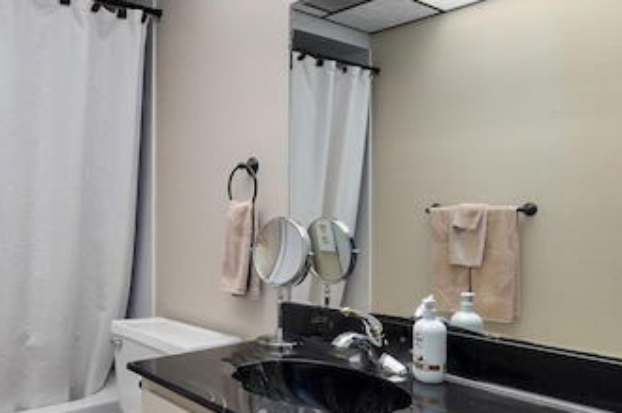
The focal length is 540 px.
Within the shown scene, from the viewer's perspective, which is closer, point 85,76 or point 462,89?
point 462,89

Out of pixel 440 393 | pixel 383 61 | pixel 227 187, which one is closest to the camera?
pixel 440 393

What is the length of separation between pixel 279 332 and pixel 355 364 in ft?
1.02

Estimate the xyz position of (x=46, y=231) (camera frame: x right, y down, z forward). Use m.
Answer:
(-1.19, 0.11, 2.23)

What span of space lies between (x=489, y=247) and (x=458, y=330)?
0.22m

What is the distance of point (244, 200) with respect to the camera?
2111 mm

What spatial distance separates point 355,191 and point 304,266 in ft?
0.98

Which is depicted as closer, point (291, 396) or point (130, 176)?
point (291, 396)

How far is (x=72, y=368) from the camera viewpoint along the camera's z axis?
2.35m

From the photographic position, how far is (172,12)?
2.53 metres

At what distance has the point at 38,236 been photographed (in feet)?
7.23

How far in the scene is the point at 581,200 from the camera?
1.32 m

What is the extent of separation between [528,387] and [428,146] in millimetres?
656

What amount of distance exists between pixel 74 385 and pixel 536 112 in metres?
2.19

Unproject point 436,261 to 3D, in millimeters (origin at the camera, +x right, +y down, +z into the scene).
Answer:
(321, 150, 1546)

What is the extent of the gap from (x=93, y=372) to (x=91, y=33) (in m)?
1.62

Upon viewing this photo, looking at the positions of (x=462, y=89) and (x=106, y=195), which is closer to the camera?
(x=462, y=89)

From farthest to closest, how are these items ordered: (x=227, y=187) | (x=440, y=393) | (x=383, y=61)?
(x=227, y=187) → (x=383, y=61) → (x=440, y=393)

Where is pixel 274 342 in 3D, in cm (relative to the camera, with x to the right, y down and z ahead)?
(-13, 43, 170)

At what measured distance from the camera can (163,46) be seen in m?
2.60

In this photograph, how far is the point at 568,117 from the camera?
1.34 metres

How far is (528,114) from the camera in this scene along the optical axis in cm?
140

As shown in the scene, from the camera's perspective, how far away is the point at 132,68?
2.54 m
